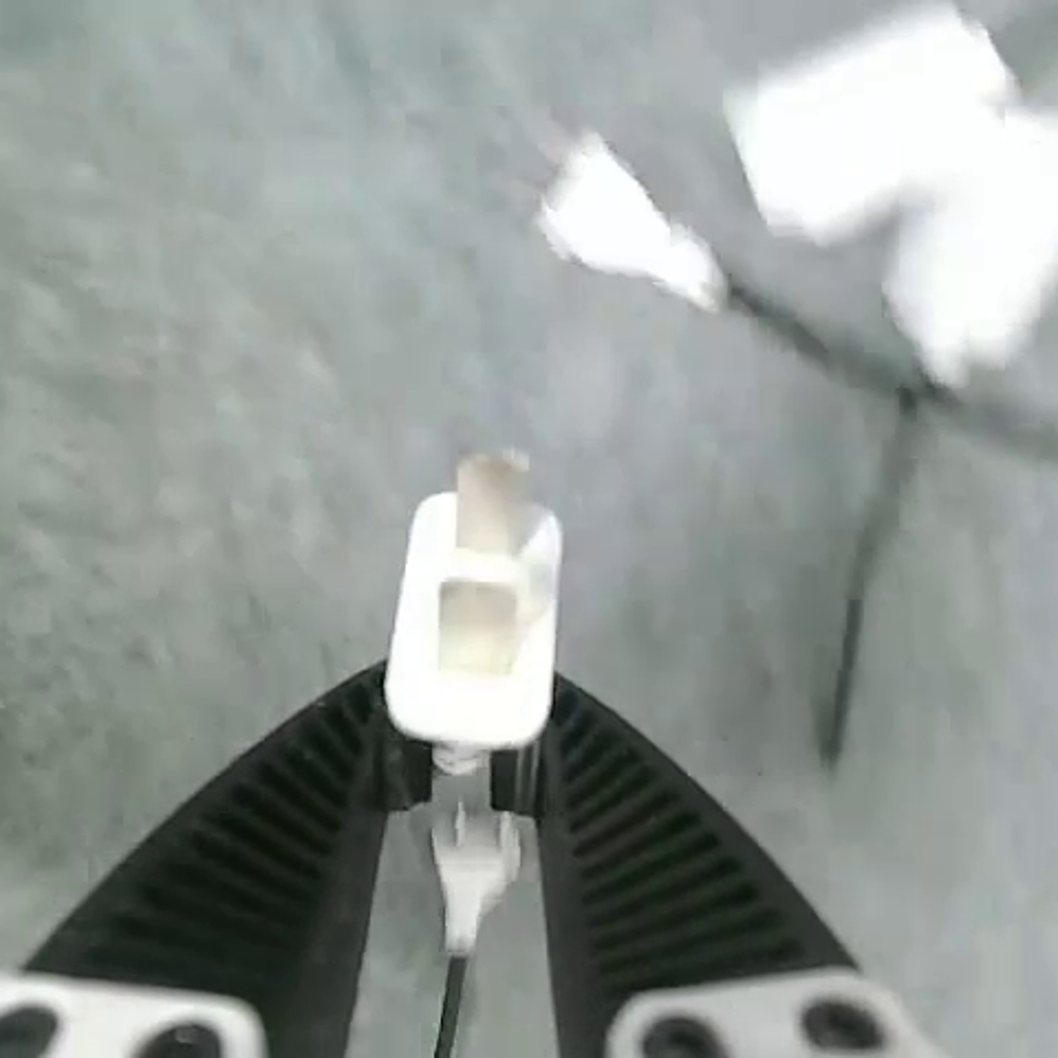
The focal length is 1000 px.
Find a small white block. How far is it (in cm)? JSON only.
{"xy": [843, 133], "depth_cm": 23.6}
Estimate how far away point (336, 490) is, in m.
0.255
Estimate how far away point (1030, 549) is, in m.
0.299
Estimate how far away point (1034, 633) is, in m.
0.313
